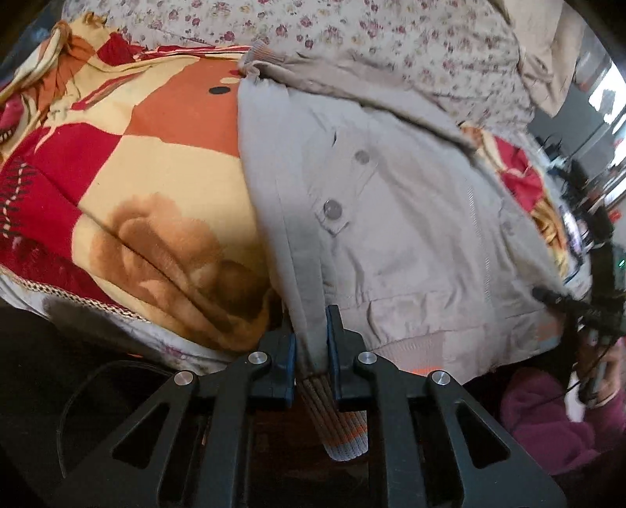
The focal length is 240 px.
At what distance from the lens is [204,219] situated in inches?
6.12

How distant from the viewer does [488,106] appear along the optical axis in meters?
0.48

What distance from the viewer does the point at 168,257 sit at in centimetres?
13.5

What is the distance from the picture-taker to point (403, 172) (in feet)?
0.72

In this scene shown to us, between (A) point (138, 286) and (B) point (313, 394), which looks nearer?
(B) point (313, 394)

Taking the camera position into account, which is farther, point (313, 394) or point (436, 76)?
point (436, 76)

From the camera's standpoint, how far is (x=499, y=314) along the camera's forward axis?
0.19 meters

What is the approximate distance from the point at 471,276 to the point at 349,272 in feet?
0.43

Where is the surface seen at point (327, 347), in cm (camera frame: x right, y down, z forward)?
(0.8, 4.0, 10.1)

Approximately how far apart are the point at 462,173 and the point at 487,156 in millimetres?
357

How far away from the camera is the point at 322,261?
0.502 ft

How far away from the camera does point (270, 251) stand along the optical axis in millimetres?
126

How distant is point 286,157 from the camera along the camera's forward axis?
17.0 centimetres

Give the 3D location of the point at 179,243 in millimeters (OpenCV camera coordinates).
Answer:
(-87, -9, 143)

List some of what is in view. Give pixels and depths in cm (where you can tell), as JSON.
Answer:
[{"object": "ribbed cuff", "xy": [340, 422], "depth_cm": 9.0}, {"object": "grey-beige zip jacket", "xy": [391, 219], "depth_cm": 19.2}, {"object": "floral quilt", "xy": [372, 39]}]

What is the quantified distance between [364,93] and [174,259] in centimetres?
31.8

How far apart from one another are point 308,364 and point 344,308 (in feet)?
0.18

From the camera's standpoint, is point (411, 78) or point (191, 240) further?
point (411, 78)
